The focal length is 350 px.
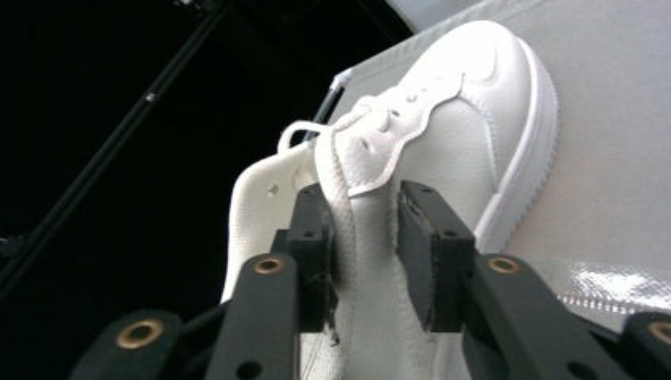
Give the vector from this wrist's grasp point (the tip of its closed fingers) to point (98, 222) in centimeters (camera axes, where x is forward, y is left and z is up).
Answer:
(83.3, 66.1, -8.6)

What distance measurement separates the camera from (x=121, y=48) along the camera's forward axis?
100.8cm

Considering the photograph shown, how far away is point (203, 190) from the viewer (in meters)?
1.12

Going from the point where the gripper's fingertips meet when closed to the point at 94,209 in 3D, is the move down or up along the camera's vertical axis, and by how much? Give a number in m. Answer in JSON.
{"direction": "down", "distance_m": 0.050}

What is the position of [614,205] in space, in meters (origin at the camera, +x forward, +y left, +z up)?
(0.147, -0.121, -0.007)

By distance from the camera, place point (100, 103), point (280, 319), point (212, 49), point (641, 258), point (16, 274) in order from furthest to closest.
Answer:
point (212, 49) > point (100, 103) > point (16, 274) > point (641, 258) > point (280, 319)

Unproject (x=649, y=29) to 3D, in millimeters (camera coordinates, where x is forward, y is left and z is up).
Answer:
(180, -165, 84)

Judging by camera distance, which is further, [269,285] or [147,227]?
[147,227]

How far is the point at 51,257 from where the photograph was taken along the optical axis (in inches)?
34.64

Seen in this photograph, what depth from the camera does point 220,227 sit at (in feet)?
3.76

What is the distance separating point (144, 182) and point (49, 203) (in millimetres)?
227

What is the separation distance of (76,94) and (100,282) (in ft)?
1.72

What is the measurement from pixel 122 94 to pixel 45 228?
0.42 meters

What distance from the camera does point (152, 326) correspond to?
0.184ft

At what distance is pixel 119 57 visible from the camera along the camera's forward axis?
3.291 feet

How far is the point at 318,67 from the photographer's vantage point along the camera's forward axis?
134.4 cm

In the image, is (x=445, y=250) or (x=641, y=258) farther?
(x=641, y=258)

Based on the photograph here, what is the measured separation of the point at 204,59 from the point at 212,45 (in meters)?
0.06

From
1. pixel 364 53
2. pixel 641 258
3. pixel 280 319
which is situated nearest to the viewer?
pixel 280 319

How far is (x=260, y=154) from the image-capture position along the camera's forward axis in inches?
48.98

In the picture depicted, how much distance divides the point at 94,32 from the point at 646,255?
4.110ft

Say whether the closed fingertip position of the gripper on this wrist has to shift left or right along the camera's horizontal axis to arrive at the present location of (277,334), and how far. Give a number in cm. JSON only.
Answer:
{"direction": "left", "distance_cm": 1.8}

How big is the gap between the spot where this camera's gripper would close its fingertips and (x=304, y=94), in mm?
1301

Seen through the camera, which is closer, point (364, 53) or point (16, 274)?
point (16, 274)

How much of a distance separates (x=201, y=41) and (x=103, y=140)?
43.3 centimetres

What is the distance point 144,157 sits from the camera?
3.344ft

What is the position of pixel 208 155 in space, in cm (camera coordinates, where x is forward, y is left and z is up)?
(113.2, 41.7, 10.9)
